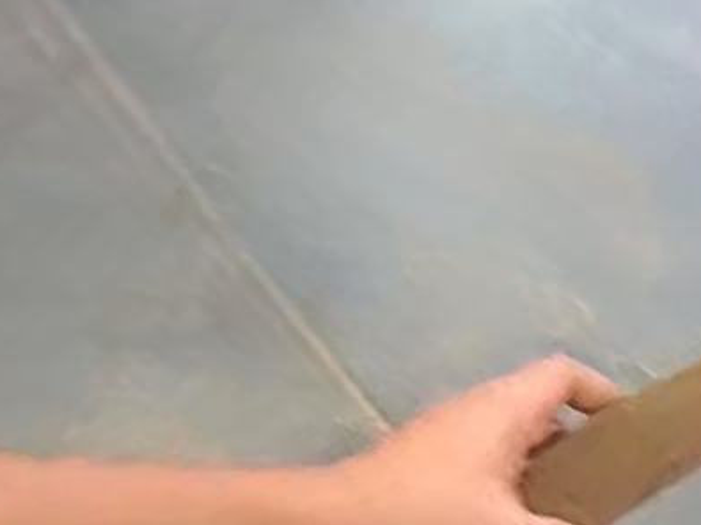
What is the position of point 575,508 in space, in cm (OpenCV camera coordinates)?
(9.7, 10.6, 47.9)

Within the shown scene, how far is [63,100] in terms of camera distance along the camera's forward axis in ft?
4.276

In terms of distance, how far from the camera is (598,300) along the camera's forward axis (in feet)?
3.348

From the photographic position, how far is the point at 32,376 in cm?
93.8

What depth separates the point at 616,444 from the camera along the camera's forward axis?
1.574ft

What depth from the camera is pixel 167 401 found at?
0.922 meters

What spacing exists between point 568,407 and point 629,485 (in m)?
0.044

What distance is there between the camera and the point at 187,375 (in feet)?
3.056

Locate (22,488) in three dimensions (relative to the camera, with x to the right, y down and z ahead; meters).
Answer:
(-0.101, 0.072, 0.376)

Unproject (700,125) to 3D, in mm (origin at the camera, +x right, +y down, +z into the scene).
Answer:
(345, -138, 1101)

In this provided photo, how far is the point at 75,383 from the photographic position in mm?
933

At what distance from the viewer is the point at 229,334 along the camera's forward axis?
3.090 ft

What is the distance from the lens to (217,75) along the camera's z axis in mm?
1369
